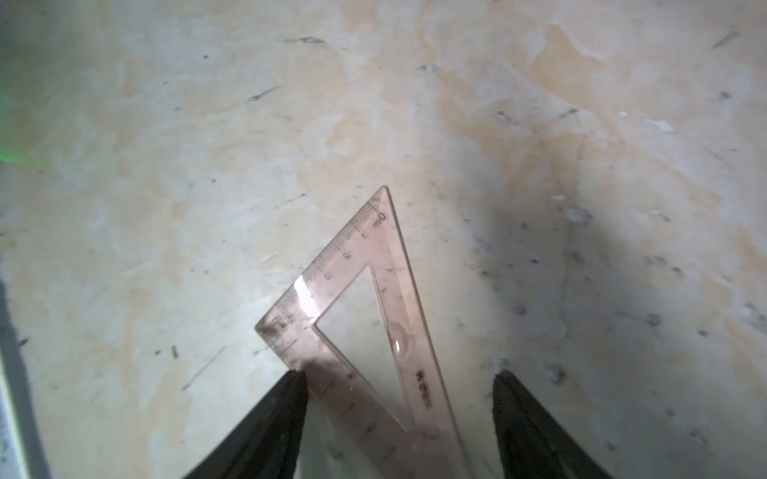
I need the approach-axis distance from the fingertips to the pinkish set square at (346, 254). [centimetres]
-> 2.5cm.
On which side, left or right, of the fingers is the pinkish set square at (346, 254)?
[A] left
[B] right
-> [A]
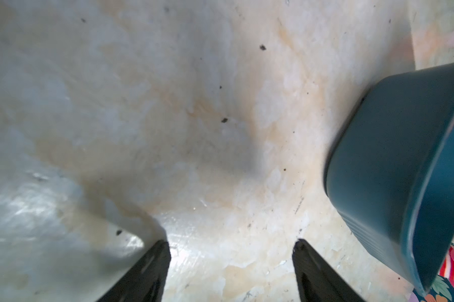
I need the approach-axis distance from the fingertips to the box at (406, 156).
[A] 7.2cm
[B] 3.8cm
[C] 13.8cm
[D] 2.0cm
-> [B]
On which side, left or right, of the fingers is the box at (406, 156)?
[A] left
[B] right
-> [B]
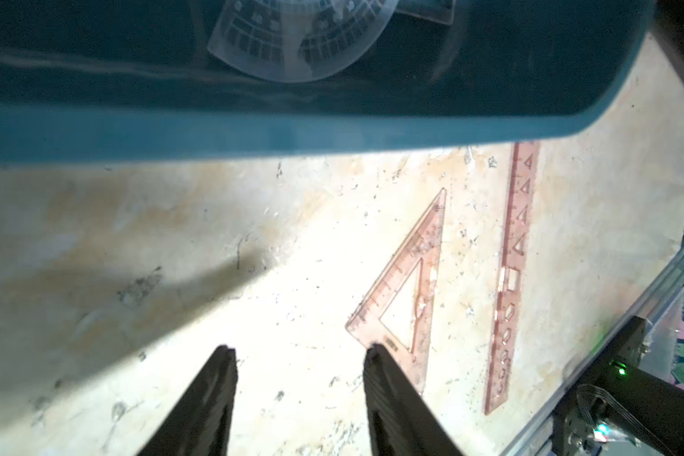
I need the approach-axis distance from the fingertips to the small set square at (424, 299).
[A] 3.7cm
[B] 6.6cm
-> [B]
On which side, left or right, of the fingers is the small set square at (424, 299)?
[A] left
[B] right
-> [B]
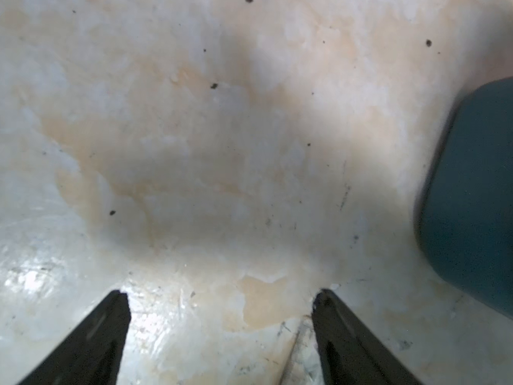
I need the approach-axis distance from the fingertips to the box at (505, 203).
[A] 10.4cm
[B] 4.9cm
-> [B]
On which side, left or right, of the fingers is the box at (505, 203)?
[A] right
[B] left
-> [A]
